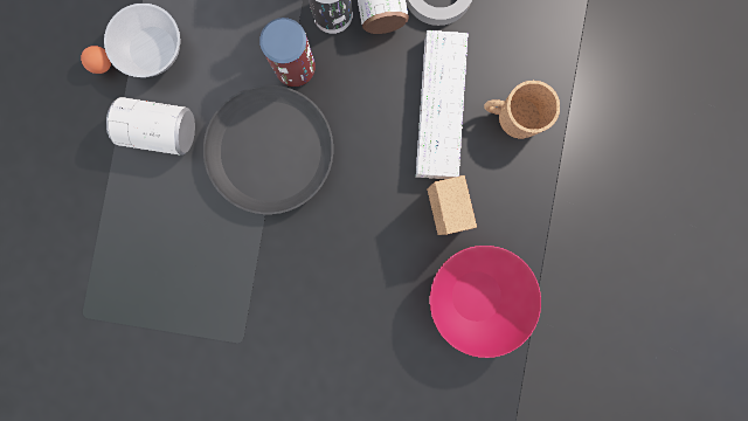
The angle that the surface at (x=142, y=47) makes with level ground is 0 deg.
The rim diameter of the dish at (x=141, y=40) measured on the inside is 11.1 cm.
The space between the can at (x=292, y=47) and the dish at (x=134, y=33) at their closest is 14.3 cm.
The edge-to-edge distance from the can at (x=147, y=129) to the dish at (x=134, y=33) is 3.5 cm.
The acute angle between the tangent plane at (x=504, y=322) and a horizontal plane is 41 deg.
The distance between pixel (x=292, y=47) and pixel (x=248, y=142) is 18.4 cm.
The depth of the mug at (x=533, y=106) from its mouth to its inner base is 6.9 cm.
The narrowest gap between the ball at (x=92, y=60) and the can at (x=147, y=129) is 6.6 cm.
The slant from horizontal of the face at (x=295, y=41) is 0 deg.
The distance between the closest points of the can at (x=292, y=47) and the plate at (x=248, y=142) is 0.8 cm.
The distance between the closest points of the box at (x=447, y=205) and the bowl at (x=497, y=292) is 2.8 cm.
